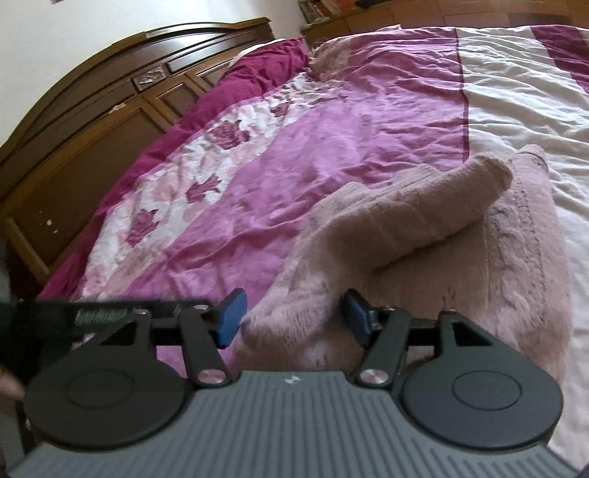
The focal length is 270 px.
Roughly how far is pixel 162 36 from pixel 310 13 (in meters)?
1.592

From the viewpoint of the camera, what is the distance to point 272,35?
1.608m

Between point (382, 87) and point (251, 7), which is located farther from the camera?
point (251, 7)

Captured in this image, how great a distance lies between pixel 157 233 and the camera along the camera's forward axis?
1.547ft

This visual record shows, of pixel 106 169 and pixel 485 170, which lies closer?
pixel 485 170

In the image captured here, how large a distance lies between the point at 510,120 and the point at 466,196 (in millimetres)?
301

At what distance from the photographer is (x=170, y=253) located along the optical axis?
406 millimetres

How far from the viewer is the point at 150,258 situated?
424 millimetres

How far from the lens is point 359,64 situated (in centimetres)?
78.5

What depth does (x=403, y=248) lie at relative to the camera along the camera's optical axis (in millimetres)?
152

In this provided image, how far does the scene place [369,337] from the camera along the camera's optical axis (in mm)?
86

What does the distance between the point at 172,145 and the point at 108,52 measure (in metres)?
0.700

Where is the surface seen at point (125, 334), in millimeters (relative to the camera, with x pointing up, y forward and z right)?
(-34, 72, -55)

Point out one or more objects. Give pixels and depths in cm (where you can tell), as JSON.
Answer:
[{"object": "dark wooden headboard", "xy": [110, 107], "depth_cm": 85.9}, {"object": "pale pink knitted sweater", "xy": [508, 265]}]

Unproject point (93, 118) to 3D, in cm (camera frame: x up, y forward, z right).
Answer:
(43.6, 80.6, -79.2)

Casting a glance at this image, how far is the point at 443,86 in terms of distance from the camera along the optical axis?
457 mm

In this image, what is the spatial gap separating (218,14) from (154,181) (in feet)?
4.567

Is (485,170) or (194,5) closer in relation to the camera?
(485,170)
